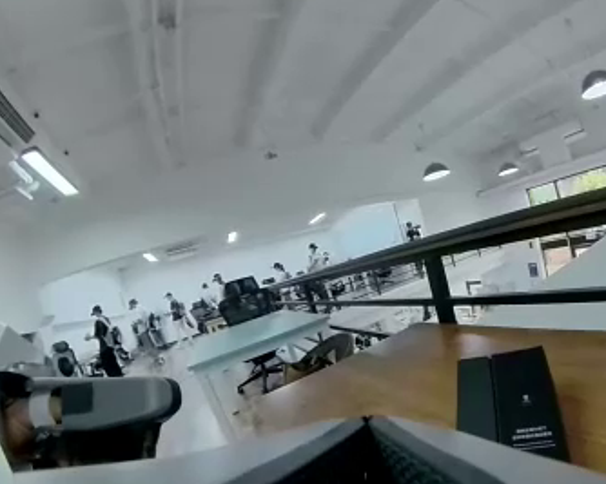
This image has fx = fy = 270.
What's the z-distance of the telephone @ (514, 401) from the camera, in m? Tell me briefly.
In this image, the depth of the telephone @ (514, 401) is roughly 0.25 metres.
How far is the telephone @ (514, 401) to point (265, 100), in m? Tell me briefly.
The 3D distance between the telephone @ (514, 401) and point (265, 100) comes to 4.91 metres.
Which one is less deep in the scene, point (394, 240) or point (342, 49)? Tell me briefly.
For point (394, 240) versus point (342, 49), closer to the camera is point (342, 49).
